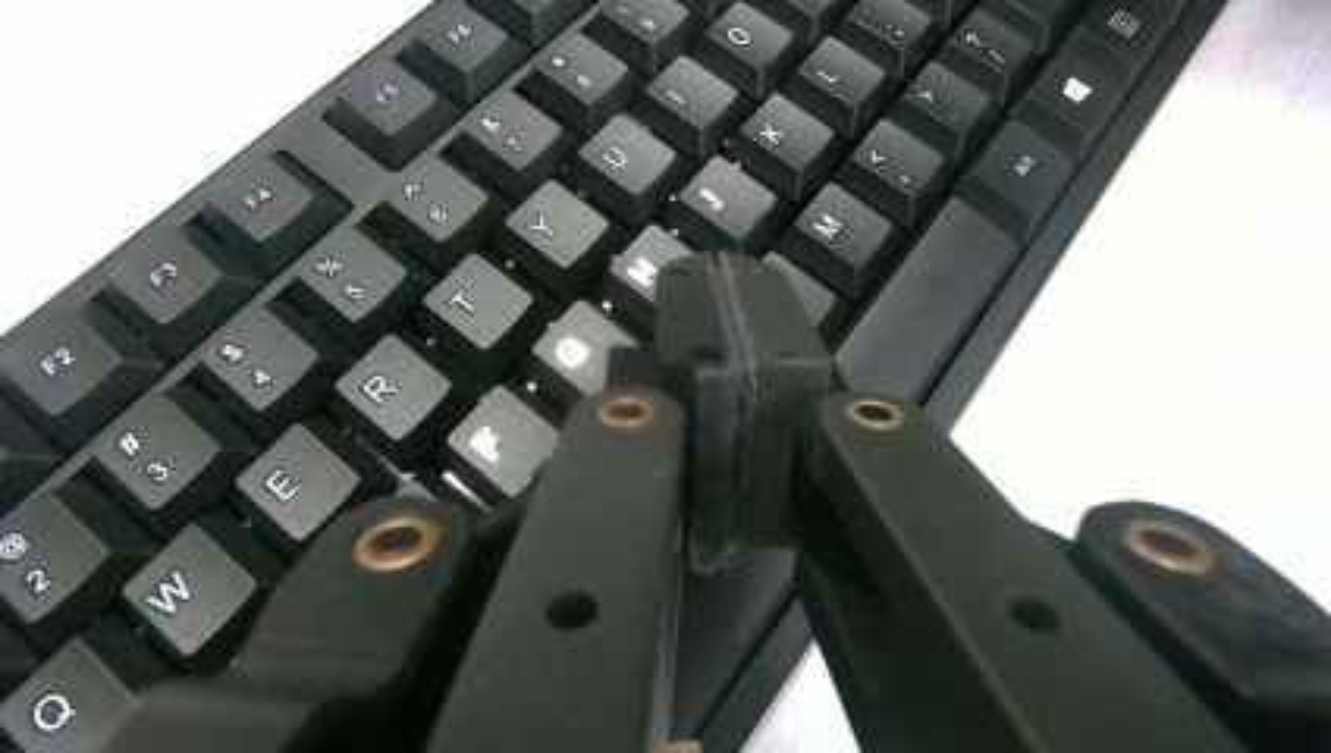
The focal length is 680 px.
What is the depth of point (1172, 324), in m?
0.141
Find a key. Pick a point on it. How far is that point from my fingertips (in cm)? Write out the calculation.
Where the fingertips would meet: at (695, 346), depth ≈ 10.8 cm
Key: at (80, 368), depth ≈ 10.2 cm
Ahead = object depth - fingertip depth = 10.2 - 10.8 = -0.6 cm
Right of the fingertips ≈ -9.3 cm
Down from the fingertips ≈ 0.3 cm
Distance = sqrt(ahead^2 + right^2 + down^2) = sqrt((-0.6)^2 + (-9.3)^2 + 0.3^2) = 9.3 cm
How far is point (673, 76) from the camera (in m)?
0.128
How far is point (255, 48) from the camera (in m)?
0.152
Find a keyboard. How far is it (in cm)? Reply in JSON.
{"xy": [306, 224], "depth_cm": 11.4}
